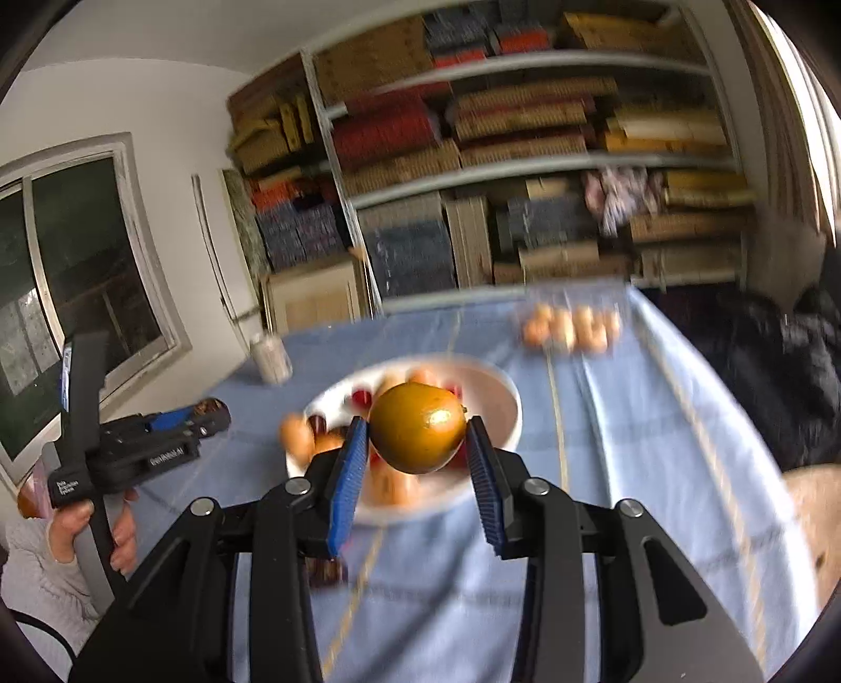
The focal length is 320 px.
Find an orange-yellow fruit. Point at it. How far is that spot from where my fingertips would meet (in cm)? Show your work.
Where the fingertips would meet: pixel (418, 435), depth: about 12.9 cm
Orange-yellow fruit: pixel (418, 427), depth: about 11.4 cm
Forward = object depth - fingertip depth = 11.4 - 12.9 = -1.5 cm
Right of the fingertips: about 0.0 cm
Down from the fingertips: about -0.7 cm
Straight-line distance = sqrt(forward^2 + right^2 + down^2) = sqrt((-1.5)^2 + 0.0^2 + (-0.7)^2) = 1.7 cm
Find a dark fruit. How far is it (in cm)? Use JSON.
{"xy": [326, 570], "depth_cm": 19.9}
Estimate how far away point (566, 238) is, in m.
1.183
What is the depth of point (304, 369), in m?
0.603
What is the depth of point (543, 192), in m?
1.168
